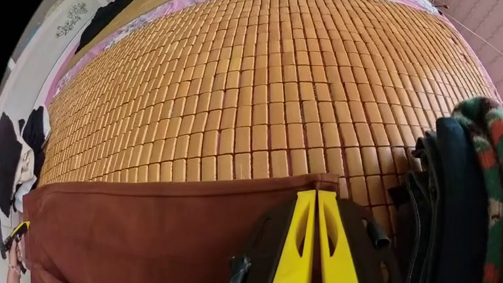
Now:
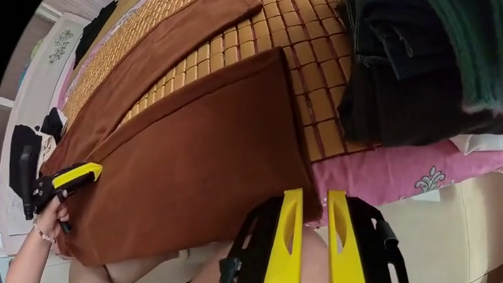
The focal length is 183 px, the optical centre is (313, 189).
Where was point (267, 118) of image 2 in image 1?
out of view
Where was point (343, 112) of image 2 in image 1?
out of view
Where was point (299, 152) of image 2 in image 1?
out of view
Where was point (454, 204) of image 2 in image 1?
out of view
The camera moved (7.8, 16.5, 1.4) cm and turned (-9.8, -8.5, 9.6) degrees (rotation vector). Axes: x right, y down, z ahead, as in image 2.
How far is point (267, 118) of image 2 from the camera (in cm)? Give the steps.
In image 1: out of view, so can't triangulate
Estimated depth ≈ 15.1 cm
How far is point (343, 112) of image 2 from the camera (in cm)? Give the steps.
In image 1: out of view, so can't triangulate
Estimated depth ≈ 14.3 cm
